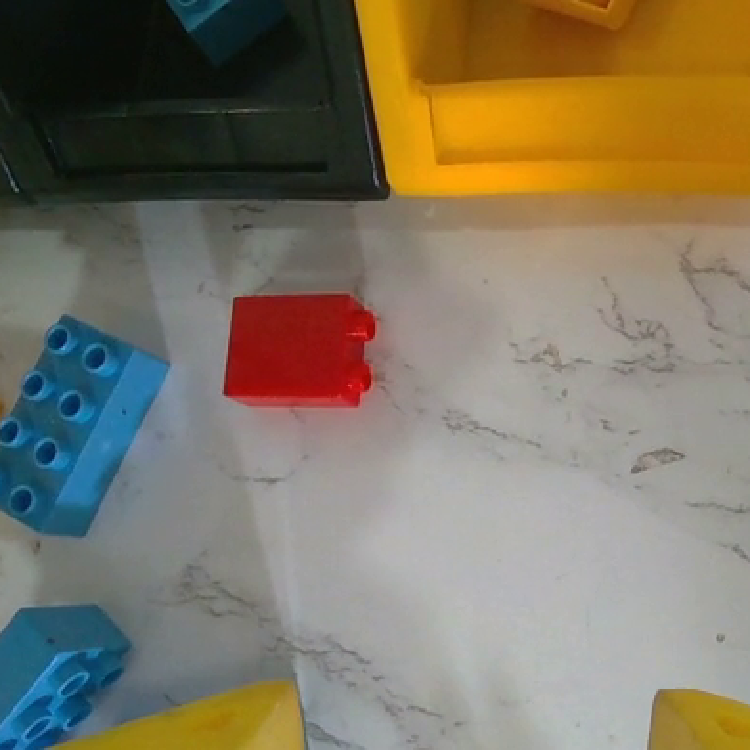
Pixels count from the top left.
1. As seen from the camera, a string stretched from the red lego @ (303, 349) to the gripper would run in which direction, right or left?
right
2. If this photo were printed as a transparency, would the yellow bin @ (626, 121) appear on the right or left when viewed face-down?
left
